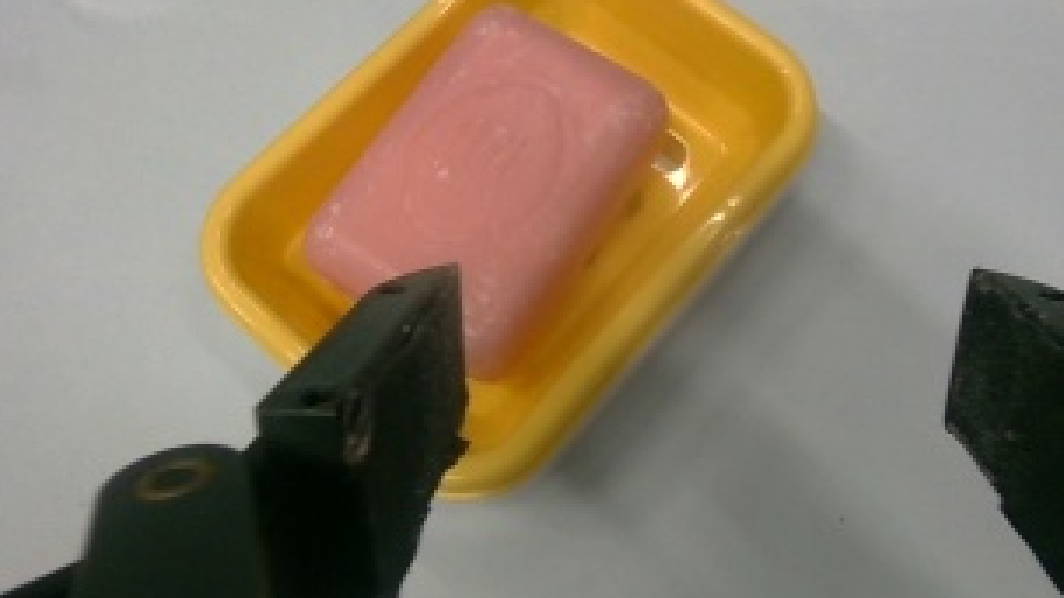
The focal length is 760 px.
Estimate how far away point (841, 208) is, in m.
0.209
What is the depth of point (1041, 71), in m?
0.223
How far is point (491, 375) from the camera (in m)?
0.159
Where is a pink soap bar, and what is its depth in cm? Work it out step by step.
Pixel: (491, 180)
Edges: (395, 115), (586, 251)
Size in the image = sqrt((586 - 395)**2 + (251 - 115)**2) = 234 px
Real size ~ 5.3 cm
Depth = focal length * real size / size in the image = 760 * 5.3 / 234 = 17.2 cm
